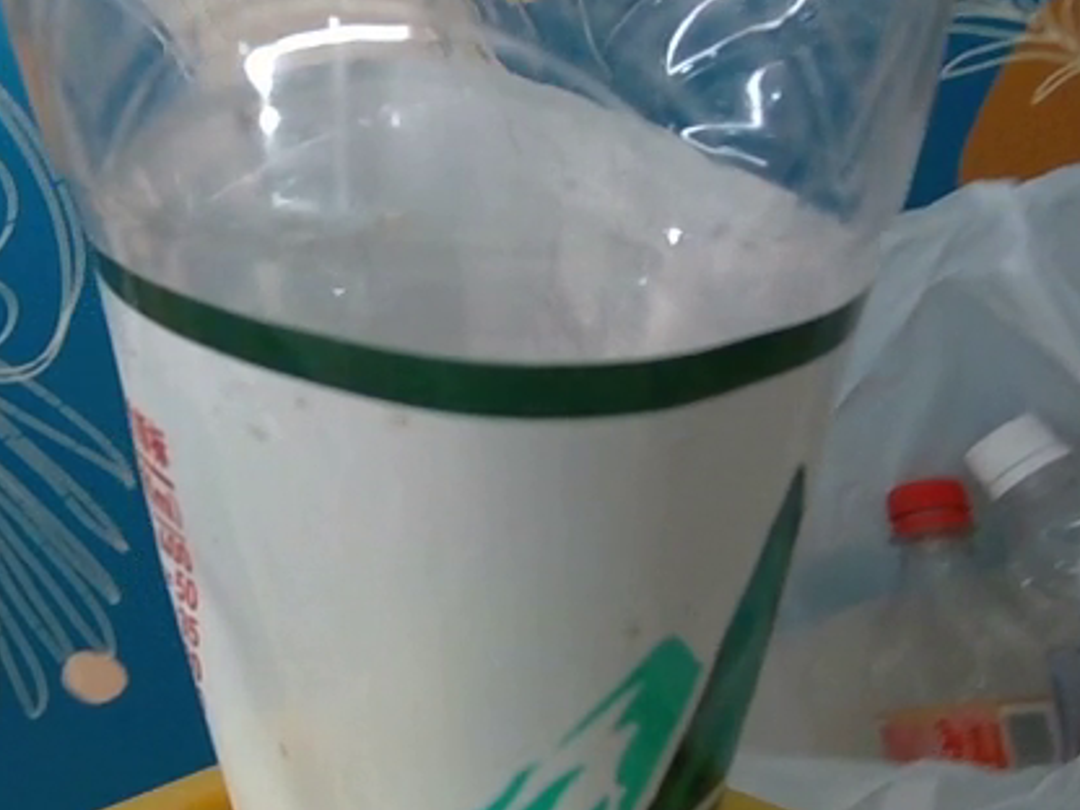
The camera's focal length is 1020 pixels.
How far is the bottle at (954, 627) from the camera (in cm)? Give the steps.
Real size ≈ 5.2 cm
Endpoints: (877, 643), (1017, 615)
Apparent size = √((1017 − 877)² + (643 − 615)²) = 143 px
Depth = focal length × real size ÷ apparent size = 1020 × 5.2 ÷ 143 = 37.1 cm
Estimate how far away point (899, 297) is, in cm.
37.3
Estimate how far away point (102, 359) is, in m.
0.48
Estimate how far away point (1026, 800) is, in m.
0.17
